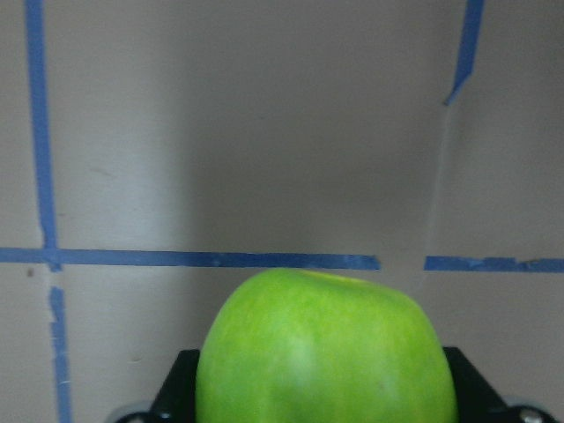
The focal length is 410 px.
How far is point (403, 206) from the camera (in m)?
0.25
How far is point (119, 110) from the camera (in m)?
0.24
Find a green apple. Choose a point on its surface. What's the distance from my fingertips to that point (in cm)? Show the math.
Where the fingertips would meet: pixel (316, 359), depth ≈ 16.0 cm
Green apple: pixel (304, 347), depth ≈ 16.2 cm
Forward = object depth - fingertip depth = 16.2 - 16.0 = 0.2 cm
Right of the fingertips ≈ -0.4 cm
Down from the fingertips ≈ -0.4 cm
Total distance = sqrt(forward^2 + right^2 + down^2) = sqrt(0.2^2 + (-0.4)^2 + (-0.4)^2) = 0.6 cm
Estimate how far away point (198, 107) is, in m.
0.24
